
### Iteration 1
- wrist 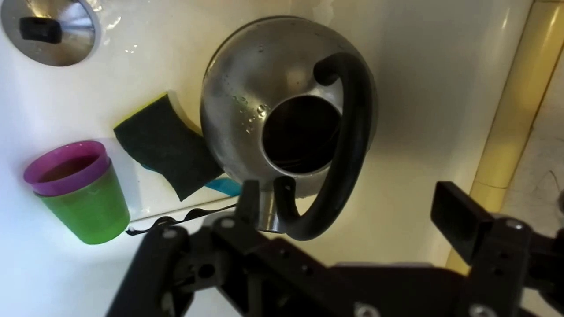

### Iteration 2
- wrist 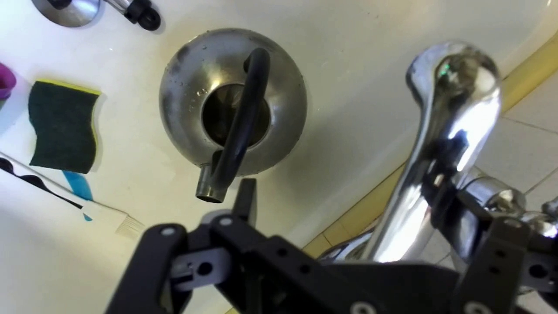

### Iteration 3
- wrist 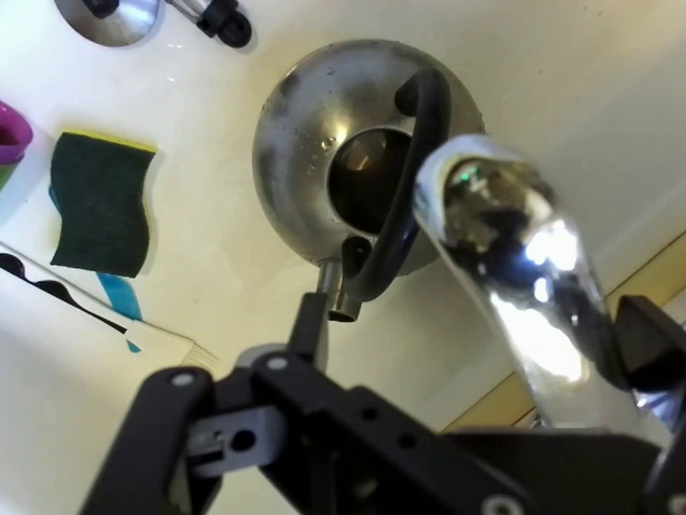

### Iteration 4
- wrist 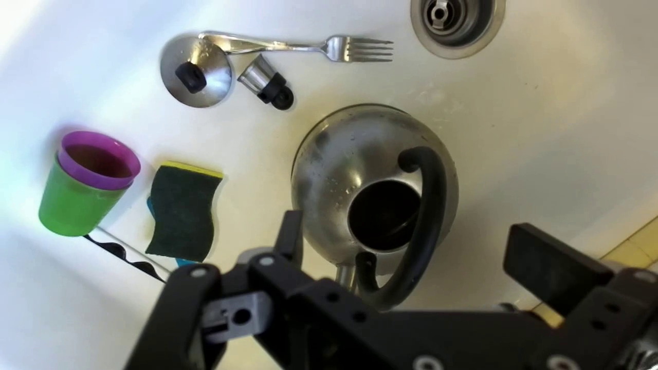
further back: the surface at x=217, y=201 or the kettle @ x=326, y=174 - the surface at x=217, y=201
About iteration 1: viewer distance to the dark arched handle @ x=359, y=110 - 18.2 centimeters
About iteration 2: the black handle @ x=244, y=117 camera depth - 25.0 centimeters
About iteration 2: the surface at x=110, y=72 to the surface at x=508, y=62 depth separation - 7.4 centimeters
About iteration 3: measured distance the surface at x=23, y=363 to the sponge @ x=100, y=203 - 16.5 centimeters
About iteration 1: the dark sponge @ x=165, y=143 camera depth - 36.8 centimeters
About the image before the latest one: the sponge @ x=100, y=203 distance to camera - 44.7 centimeters
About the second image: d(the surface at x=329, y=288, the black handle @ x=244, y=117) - 19.0 centimeters
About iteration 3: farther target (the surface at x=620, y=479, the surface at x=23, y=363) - the surface at x=23, y=363
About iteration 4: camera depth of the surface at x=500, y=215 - 49.1 centimeters
